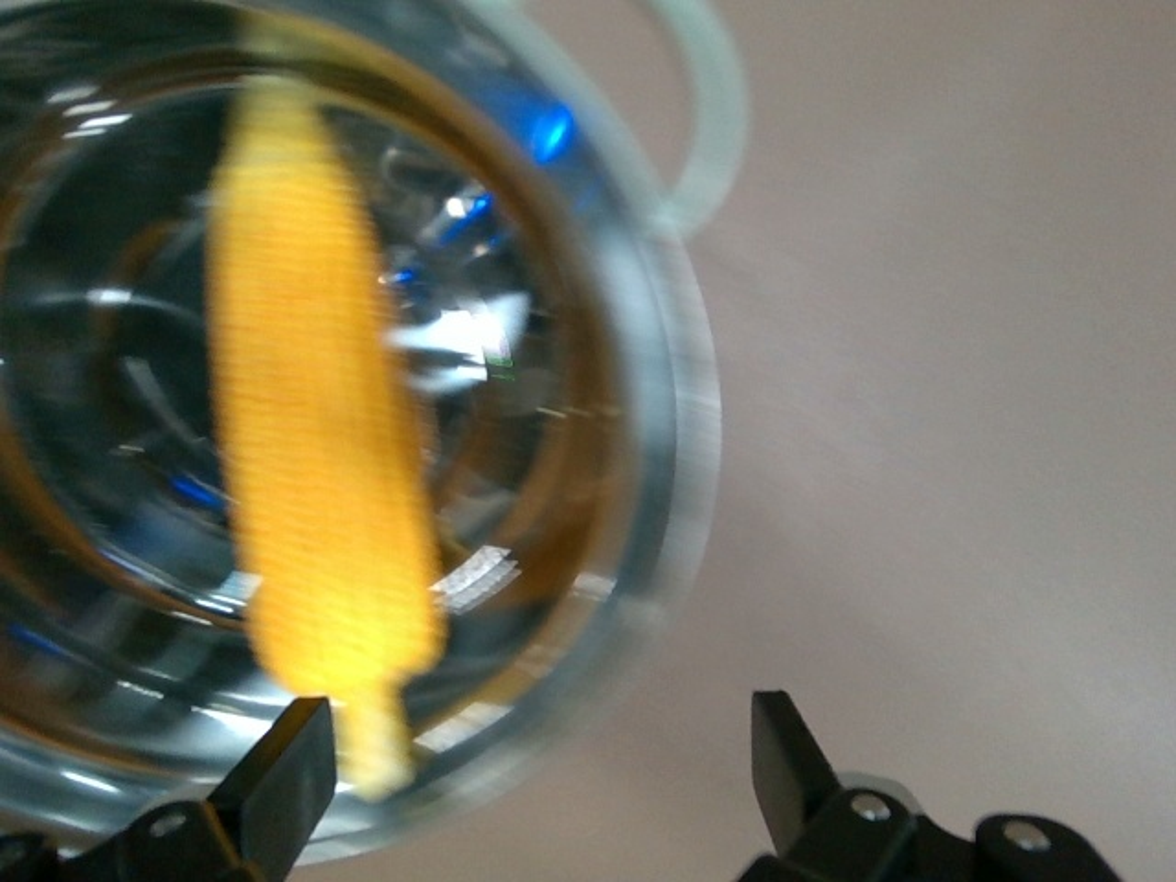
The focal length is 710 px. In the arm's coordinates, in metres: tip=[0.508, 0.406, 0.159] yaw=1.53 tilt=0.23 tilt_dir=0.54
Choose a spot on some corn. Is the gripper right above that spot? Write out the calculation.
Corn: pixel (313, 405)
Going straight down, the gripper lands at: (532, 590)
Offset right in the picture ≈ -0.065 m
Offset up in the picture ≈ 0.052 m
Picture right, in the arm's axes = (cos(yaw), sin(yaw)) = (cos(1.53), sin(1.53)) = (0.041, 0.999)
Picture up, in the arm's axes = (-sin(yaw), cos(yaw)) = (-0.999, 0.041)
Move = offset right × picture right + offset up × picture up = -0.065 × (0.041, 0.999) + 0.052 × (-0.999, 0.041) = (-0.055, -0.063) m
New position = tip + move = (0.508, 0.406) + (-0.055, -0.063) = (0.453, 0.343) m
Length of the move = √((-0.055)² + (-0.063)²) = 0.084 m
Lined up (within 0.02 m)? 0.084 ≥ 0.02, so no
